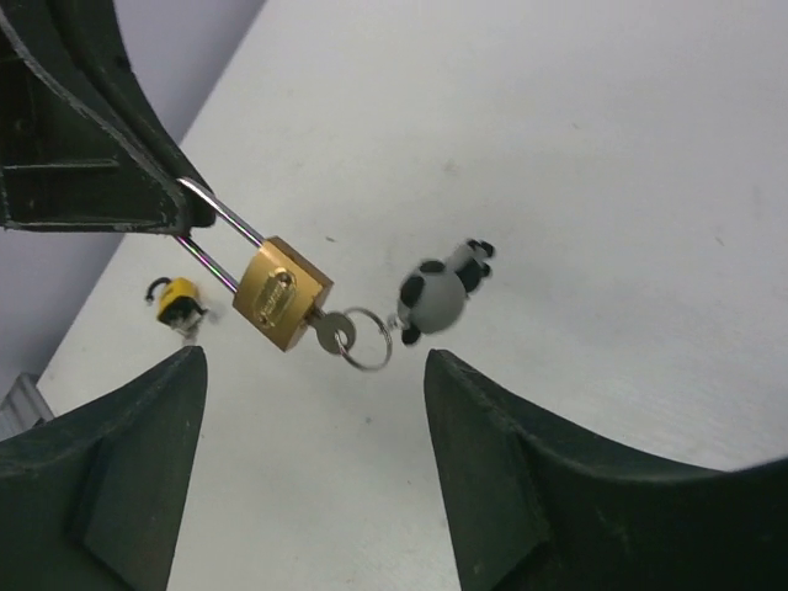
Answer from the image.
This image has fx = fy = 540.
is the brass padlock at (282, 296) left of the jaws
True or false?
true
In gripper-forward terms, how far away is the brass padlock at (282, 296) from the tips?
2.9 centimetres
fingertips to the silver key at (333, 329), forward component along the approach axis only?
2.0 centimetres
